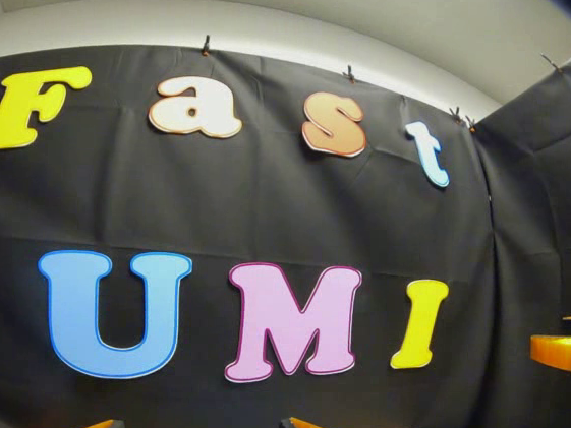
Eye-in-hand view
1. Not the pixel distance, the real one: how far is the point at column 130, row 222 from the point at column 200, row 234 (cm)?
15.9 cm
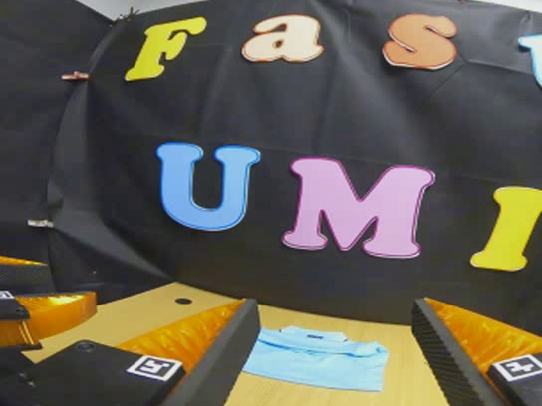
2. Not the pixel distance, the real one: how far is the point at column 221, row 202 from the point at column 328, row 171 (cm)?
32.9 cm
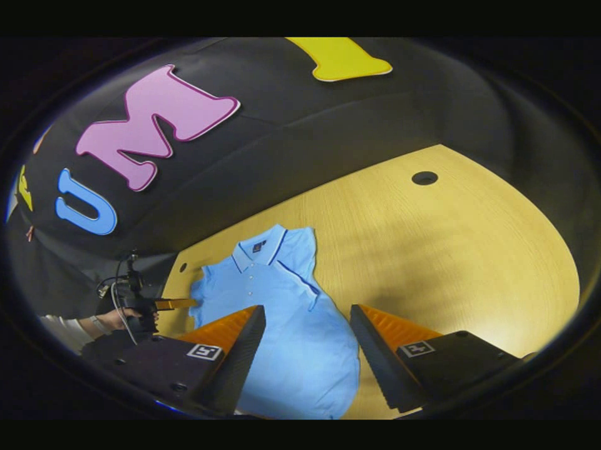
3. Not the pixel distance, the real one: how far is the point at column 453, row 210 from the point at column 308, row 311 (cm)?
32.1 cm
